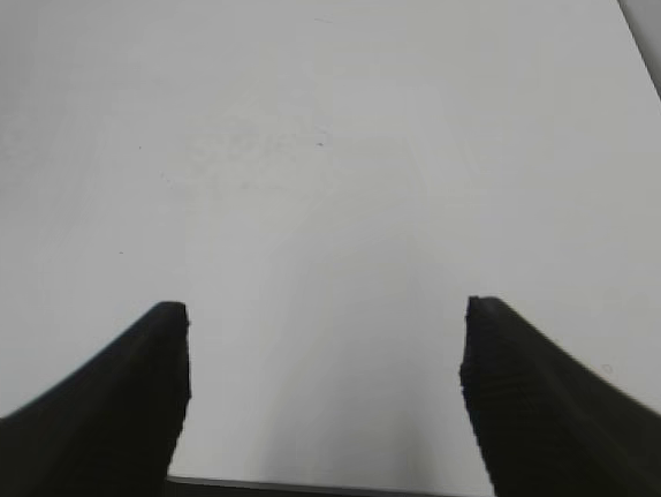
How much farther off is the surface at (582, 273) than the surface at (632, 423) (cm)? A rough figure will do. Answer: Close to 34 centimeters.
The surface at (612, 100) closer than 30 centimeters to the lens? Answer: No.
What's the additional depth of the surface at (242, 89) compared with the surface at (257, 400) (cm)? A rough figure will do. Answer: Roughly 16 centimeters farther from the camera.
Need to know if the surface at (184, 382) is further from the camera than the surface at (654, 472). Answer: Yes.
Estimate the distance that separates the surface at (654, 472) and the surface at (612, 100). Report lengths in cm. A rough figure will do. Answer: Best guess: 54 centimeters.
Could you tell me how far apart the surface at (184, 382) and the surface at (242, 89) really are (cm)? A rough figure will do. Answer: About 42 centimeters, straight-line.
